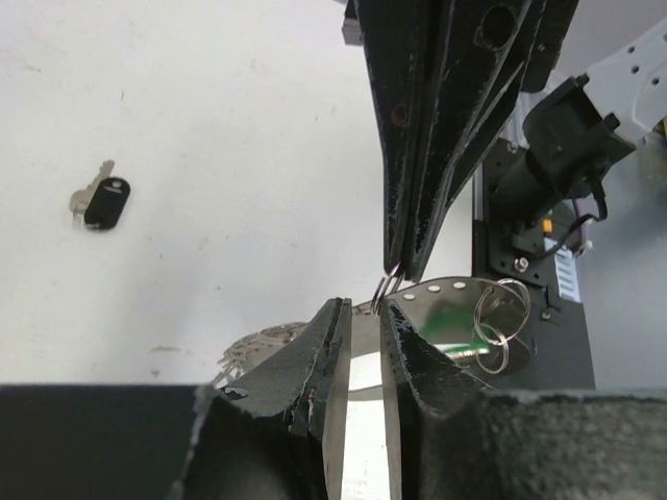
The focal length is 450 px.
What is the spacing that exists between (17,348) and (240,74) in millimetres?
310

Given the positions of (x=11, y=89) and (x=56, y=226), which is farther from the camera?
(x=11, y=89)

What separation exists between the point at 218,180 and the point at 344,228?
0.376 ft

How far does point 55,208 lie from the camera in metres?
0.337

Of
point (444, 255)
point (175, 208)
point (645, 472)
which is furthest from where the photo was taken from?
point (444, 255)

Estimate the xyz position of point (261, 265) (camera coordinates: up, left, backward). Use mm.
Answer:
(-12, 56, -363)

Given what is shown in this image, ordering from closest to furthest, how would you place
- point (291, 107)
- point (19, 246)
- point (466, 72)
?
1. point (466, 72)
2. point (19, 246)
3. point (291, 107)

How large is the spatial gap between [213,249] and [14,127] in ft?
0.575

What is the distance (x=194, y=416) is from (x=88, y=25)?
1.649 ft

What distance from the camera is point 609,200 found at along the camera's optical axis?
561 mm

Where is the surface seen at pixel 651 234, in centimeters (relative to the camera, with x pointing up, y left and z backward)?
(2.0, -41.3, -55.3)

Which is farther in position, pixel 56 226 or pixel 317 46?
pixel 317 46

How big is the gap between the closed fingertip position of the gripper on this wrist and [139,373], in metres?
0.209

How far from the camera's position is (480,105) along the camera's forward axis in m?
0.120

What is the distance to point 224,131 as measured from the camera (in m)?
0.419

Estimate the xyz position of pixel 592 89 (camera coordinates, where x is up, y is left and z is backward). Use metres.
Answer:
(0.138, -0.222, -0.371)

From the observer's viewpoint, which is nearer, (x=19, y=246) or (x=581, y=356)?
(x=19, y=246)

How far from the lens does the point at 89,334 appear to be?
301 mm

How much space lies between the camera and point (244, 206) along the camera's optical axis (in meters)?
0.386

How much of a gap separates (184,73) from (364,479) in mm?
386

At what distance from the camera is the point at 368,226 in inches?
16.33

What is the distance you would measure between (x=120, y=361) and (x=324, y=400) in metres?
0.265

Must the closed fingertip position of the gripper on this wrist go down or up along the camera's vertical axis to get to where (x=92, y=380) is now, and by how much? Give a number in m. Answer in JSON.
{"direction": "down", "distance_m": 0.061}

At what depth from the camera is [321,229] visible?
39.8 centimetres

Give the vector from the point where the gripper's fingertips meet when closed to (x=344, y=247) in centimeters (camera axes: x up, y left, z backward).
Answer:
(2.2, 0.0, -24.7)

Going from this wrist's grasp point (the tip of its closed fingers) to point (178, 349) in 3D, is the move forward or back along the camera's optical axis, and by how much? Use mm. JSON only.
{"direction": "forward", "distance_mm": 164}

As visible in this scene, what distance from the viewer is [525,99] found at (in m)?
0.613
